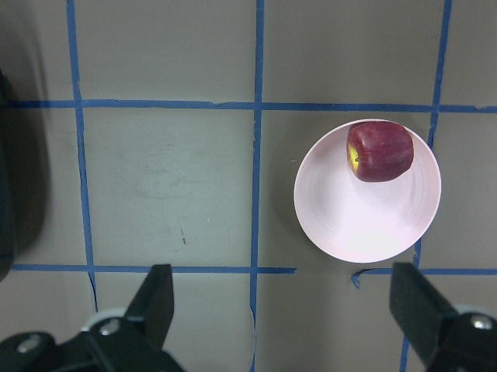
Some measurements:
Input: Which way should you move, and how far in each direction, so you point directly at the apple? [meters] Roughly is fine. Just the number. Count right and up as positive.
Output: 0.13, 0.02
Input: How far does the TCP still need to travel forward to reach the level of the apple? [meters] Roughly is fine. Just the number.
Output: 0.27
